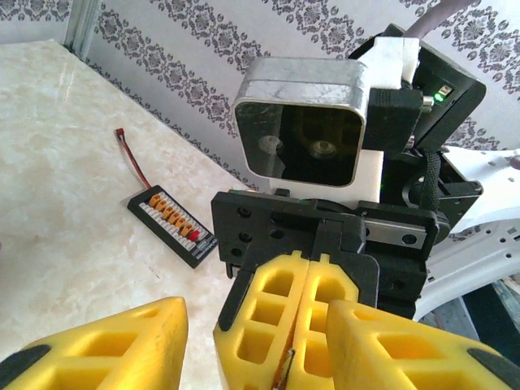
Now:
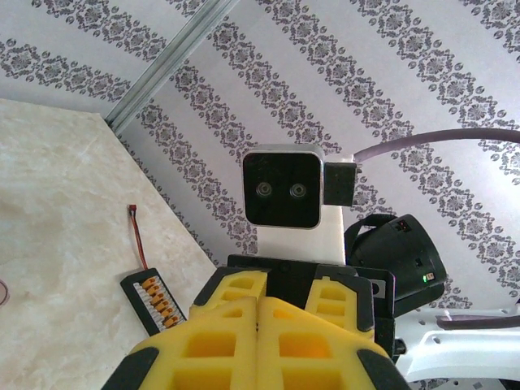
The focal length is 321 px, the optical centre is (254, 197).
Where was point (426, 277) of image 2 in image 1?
moved
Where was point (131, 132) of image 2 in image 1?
[97, 52]
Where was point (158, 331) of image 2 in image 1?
[175, 241]
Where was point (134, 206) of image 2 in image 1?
[121, 130]
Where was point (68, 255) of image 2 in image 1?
[66, 193]
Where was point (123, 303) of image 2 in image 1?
[135, 224]
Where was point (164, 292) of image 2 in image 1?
[173, 205]
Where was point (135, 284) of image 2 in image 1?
[141, 205]
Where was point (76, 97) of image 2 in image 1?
[19, 26]
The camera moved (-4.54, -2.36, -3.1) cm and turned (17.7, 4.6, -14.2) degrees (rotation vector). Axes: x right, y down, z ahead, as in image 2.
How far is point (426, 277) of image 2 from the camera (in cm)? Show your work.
Same point in image 1: it moved, so can't triangulate
Estimated depth ≈ 22.4 cm
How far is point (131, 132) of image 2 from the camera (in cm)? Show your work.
Same point in image 1: (97, 52)
Lens distortion: small
Corrected for the turn = (97, 52) rotated by (-17.7, -4.6, 14.2) degrees = (108, 122)
Parallax in x = 108 − 131 = -23 px
Pixels from centre = 108 − 254 = -146 px
Depth = (focal length × move right − pixels from centre × move ahead) / parallax = (321 × (-4.54) − (-146) × (-3.1)) / (-23) = (-1457.34 − 452.6) / (-23) = -1909.94 / (-23) = 83.0 cm
